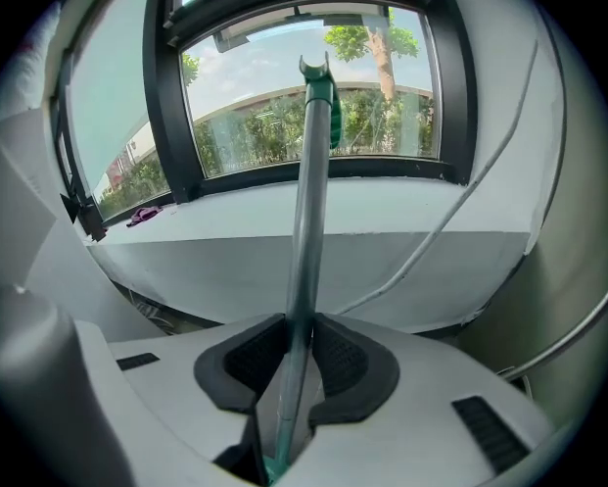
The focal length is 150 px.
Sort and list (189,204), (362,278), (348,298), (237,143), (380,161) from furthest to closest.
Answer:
(237,143) → (189,204) → (380,161) → (348,298) → (362,278)

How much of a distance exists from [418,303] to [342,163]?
365 millimetres

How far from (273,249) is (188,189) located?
467 millimetres

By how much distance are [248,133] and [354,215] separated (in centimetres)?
48.7

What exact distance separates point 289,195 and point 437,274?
298mm

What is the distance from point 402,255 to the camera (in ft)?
0.54

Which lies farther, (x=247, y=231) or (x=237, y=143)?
(x=237, y=143)

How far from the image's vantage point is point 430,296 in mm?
206

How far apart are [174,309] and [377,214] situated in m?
0.71

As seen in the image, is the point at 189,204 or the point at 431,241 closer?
the point at 431,241

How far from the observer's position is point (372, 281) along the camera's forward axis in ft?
0.64

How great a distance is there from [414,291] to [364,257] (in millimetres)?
124

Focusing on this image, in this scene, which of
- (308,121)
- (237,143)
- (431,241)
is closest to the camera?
(308,121)

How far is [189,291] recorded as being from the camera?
289 millimetres

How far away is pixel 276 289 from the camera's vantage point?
0.23 m

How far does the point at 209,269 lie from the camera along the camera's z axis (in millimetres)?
227

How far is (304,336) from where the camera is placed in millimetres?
99

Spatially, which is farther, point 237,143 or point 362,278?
point 237,143

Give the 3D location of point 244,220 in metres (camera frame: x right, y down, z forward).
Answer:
(-0.095, -0.036, 0.225)

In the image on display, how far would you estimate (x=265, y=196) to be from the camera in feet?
1.03

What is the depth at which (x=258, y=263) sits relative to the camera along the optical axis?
20.1 centimetres

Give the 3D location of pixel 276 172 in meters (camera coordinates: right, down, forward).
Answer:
(-0.077, -0.199, 0.390)

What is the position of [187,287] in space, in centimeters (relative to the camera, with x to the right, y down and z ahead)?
(-26.6, 10.3, 28.1)
